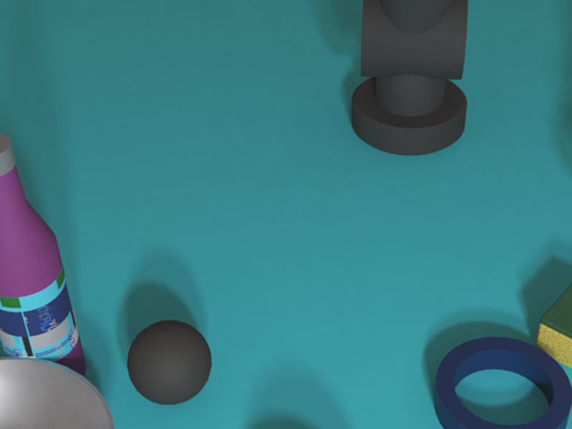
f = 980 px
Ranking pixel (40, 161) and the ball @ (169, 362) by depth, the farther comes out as pixel (40, 161).
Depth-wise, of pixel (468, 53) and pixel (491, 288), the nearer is pixel (491, 288).
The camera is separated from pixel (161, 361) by 74.3cm.
